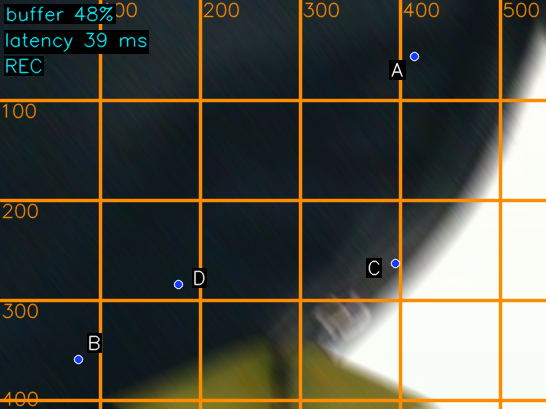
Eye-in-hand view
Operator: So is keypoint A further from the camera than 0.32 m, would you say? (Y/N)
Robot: N.
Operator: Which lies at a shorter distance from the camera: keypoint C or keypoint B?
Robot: Keypoint B.
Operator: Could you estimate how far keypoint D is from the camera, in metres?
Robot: 0.162 m.
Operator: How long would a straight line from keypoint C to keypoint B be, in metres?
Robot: 0.106 m.
